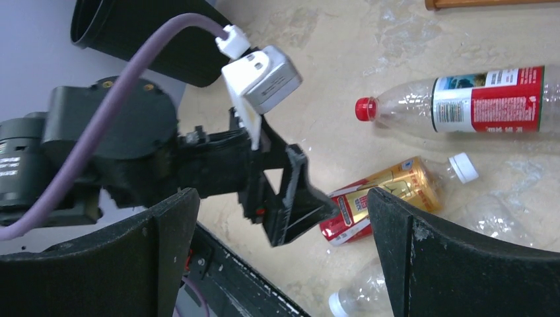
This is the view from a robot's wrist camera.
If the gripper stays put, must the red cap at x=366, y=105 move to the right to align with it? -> no
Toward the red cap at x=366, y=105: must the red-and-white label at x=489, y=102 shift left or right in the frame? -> left
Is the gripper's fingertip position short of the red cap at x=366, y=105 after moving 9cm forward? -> yes
